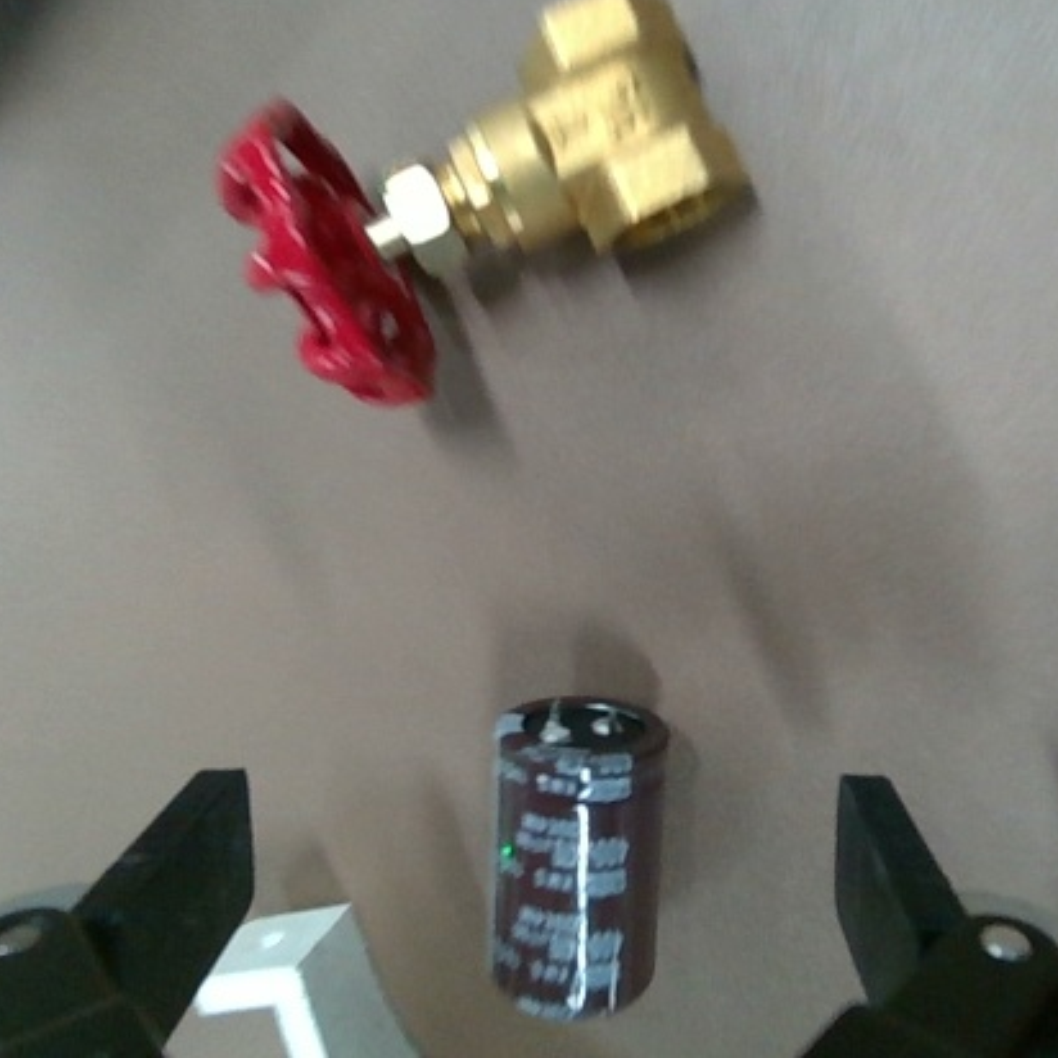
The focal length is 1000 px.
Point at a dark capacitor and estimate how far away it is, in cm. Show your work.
Pixel: (581, 858)
Edge pixels: (492, 854), (658, 864)
Apparent span = sqrt((658 - 492)^2 + (864 - 854)^2) = 166 px
True span ≈ 2.8 cm
Distance from the camera = focal length * true span / apparent span = 1000 * 2.8 / 166 = 16.9 cm
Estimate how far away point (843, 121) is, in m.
0.161
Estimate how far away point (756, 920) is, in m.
0.184
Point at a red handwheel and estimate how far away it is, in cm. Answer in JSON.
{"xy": [322, 255], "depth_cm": 14.6}
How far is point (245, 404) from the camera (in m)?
0.205
